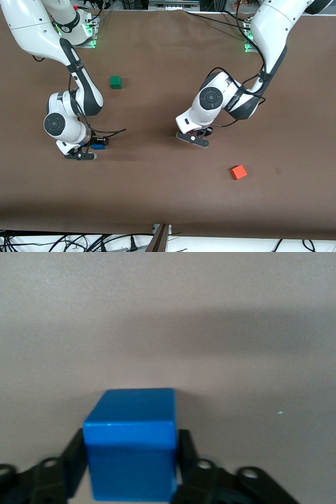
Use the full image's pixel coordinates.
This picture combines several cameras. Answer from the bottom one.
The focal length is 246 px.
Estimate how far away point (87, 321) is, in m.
0.164
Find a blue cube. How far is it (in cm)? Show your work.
Location: (131, 450)
Endpoints: (85, 445), (176, 445)
Size in the image = 176 - 85 = 91 px
Real size ≈ 4.8 cm
Depth = focal length × real size / size in the image = 246 × 4.8 / 91 = 13.0 cm
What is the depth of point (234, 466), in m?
0.180
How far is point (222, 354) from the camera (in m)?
0.163
